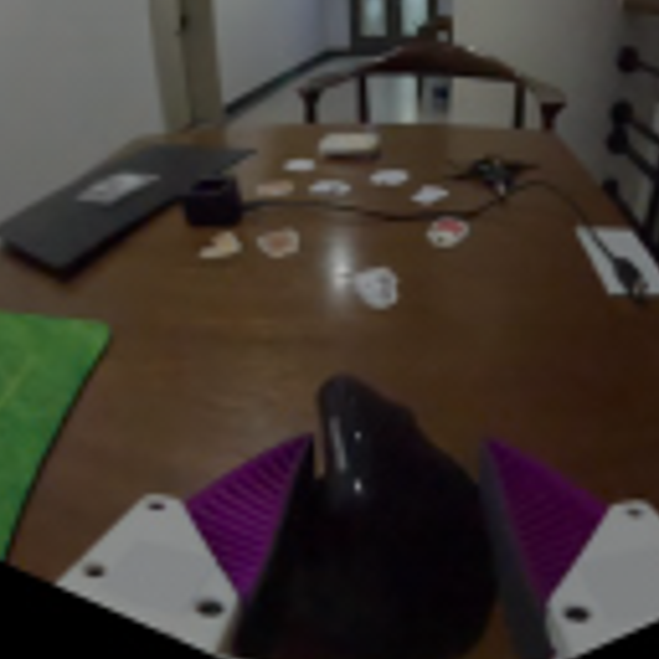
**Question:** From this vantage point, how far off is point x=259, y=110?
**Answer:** 3.59 meters.

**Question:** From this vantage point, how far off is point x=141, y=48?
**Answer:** 2.22 meters.

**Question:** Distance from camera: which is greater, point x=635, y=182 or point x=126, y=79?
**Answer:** Point x=126, y=79.

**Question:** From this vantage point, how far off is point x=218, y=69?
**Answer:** 3.13 meters.

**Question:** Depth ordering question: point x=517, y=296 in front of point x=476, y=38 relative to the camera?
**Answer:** Yes.

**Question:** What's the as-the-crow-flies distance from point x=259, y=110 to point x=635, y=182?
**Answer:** 3.21 meters.

